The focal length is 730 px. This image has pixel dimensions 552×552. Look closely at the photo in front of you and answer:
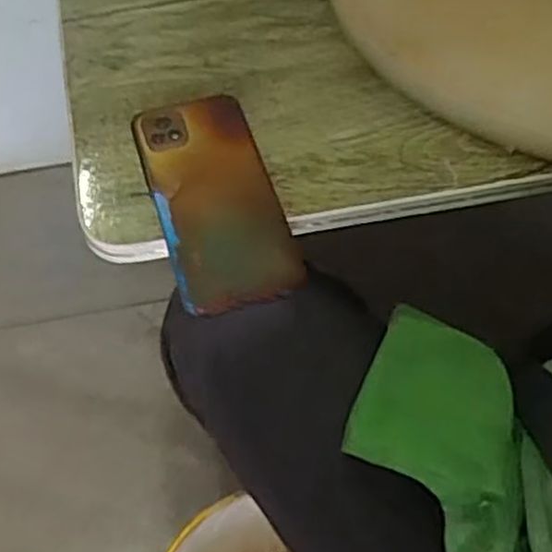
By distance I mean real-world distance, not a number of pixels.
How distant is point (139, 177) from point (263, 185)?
0.08 meters

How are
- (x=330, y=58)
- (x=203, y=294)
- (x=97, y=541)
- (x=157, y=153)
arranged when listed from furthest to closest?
1. (x=97, y=541)
2. (x=330, y=58)
3. (x=157, y=153)
4. (x=203, y=294)

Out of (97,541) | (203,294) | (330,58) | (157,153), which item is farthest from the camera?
(97,541)

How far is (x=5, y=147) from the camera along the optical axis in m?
1.10

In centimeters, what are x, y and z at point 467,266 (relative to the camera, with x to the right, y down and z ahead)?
(24.2, -1.2, 98.4)

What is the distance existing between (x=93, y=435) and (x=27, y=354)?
0.487ft

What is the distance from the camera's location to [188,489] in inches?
35.13

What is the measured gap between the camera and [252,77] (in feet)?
1.79

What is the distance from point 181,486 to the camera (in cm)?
89.3

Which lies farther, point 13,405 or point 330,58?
point 13,405

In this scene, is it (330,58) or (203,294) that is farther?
(330,58)

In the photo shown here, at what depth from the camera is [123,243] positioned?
0.46m

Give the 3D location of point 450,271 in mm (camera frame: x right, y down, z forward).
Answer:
(222, -5, 987)

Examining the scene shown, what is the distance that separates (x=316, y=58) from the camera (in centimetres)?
55.8

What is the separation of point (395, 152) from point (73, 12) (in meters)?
0.29

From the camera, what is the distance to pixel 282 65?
1.810 ft

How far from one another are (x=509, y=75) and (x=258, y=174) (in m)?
0.18

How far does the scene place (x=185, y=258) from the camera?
443 mm

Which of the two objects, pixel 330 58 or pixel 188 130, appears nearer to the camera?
pixel 188 130

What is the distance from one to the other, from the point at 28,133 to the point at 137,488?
567mm

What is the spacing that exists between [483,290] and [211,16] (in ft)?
1.87

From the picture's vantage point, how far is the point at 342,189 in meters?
0.49

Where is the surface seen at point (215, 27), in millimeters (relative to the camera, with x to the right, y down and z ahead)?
(-48, -194, 577)
